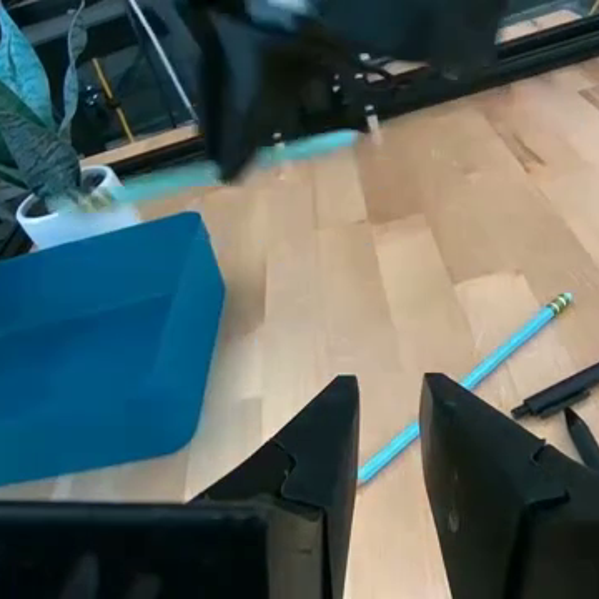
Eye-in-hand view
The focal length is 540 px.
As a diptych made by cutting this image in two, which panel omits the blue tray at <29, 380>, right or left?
right
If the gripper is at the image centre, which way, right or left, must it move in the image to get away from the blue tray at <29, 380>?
right
